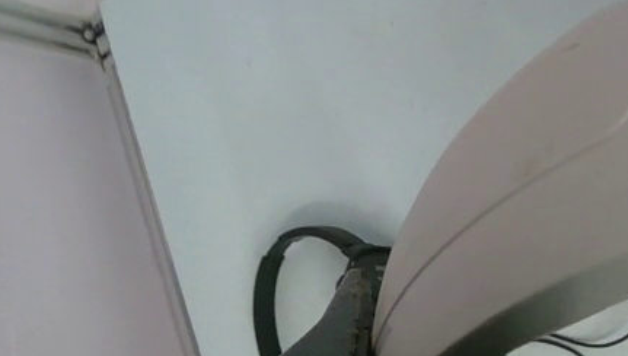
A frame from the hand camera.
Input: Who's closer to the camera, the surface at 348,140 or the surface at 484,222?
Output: The surface at 484,222
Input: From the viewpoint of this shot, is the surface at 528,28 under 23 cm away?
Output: No
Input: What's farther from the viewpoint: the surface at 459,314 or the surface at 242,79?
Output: The surface at 242,79
